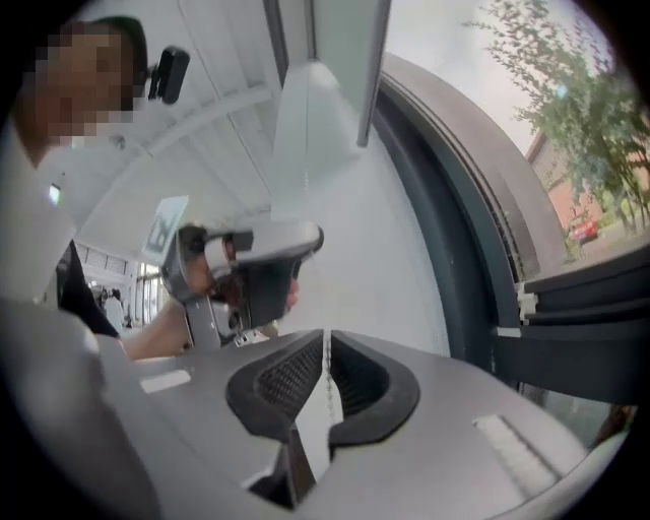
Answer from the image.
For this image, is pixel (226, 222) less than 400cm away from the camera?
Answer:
yes
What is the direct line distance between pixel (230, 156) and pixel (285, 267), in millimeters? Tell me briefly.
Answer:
A string stretched from pixel (230, 156) to pixel (285, 267) would measure 2184mm.
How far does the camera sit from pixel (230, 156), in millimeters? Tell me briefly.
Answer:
Pixel (230, 156) is at a depth of 1510mm.
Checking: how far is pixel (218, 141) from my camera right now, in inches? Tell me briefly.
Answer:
In this image, the depth of pixel (218, 141) is roughly 50.1in.
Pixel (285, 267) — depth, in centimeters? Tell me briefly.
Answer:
In camera coordinates, pixel (285, 267) has a depth of 14.6cm.
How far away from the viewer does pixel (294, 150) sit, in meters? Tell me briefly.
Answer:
The z-distance from the camera to pixel (294, 150) is 0.269m.
